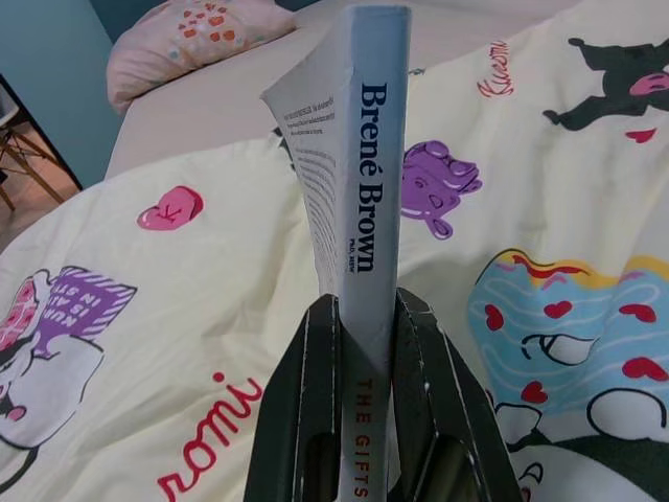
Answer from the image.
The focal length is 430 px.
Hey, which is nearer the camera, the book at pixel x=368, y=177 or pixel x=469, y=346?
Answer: book at pixel x=368, y=177
